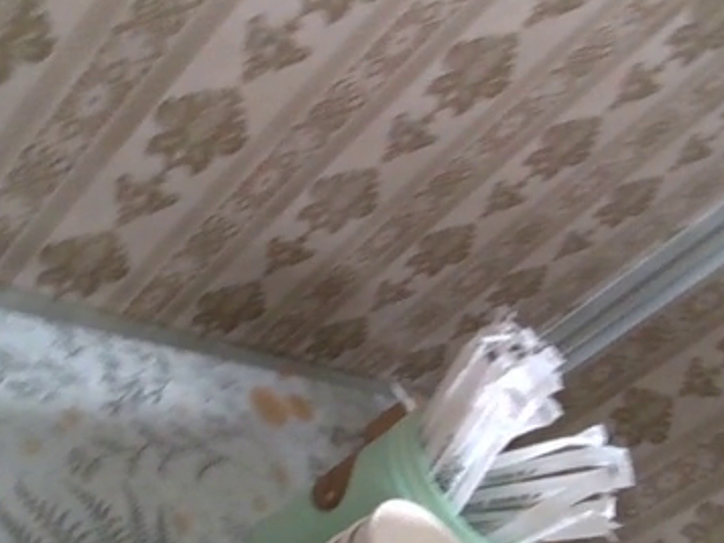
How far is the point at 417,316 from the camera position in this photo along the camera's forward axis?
2.601 ft

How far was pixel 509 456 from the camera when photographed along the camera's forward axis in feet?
1.630

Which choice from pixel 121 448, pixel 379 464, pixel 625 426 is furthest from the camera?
pixel 625 426

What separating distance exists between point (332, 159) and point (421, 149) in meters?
0.073

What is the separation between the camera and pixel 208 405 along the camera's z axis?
0.594 meters

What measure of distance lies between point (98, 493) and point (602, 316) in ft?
2.035

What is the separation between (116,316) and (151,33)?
0.241m

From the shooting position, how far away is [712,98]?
27.30 inches

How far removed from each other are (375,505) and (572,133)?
14.08 inches

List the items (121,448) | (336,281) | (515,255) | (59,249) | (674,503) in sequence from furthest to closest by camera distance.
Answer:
1. (674,503)
2. (515,255)
3. (336,281)
4. (59,249)
5. (121,448)

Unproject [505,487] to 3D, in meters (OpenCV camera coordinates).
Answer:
(0.087, 0.131, 0.479)

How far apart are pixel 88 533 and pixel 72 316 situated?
0.174 m

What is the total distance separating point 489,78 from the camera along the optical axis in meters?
0.573

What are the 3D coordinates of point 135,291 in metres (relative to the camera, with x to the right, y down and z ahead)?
(-0.174, 0.016, 0.601)

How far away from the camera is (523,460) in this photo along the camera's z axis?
495 mm

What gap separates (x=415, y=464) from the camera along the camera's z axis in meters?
0.448

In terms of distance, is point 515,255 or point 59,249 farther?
point 515,255

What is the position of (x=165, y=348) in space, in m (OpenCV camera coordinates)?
(-0.151, 0.060, 0.601)

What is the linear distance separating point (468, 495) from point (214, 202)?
0.269 m

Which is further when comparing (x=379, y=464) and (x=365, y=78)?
(x=365, y=78)

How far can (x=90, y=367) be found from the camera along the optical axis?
52.7 centimetres

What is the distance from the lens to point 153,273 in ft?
1.943

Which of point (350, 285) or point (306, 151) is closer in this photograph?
point (306, 151)
